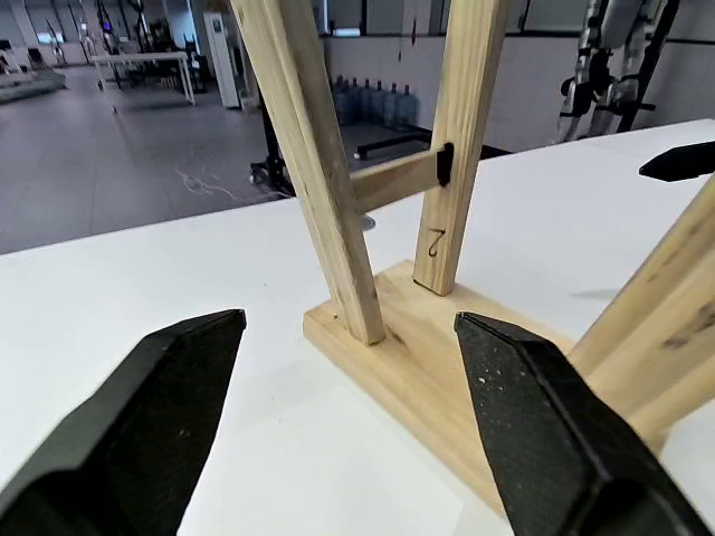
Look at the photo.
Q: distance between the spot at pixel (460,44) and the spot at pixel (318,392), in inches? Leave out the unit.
9.9
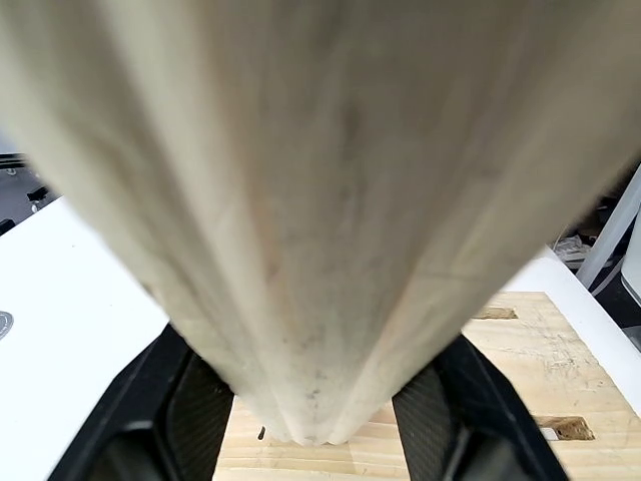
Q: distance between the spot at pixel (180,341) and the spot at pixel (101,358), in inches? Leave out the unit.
10.1
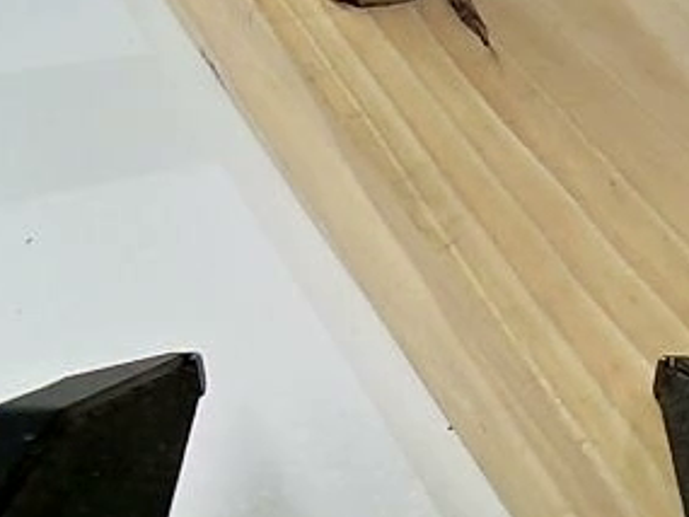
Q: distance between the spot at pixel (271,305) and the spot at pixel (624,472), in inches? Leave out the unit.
3.2
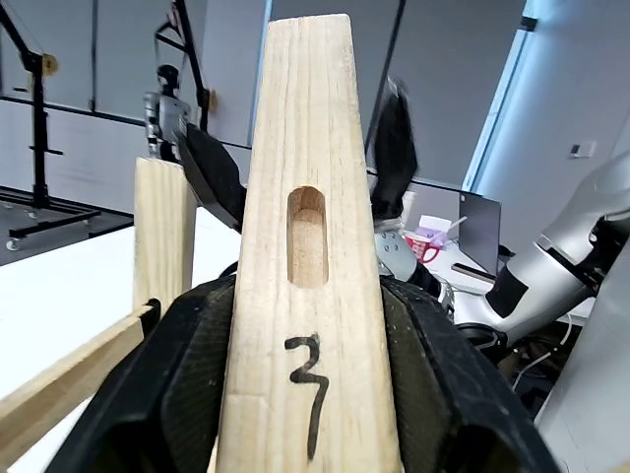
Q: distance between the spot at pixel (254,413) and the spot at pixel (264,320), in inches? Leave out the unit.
0.8
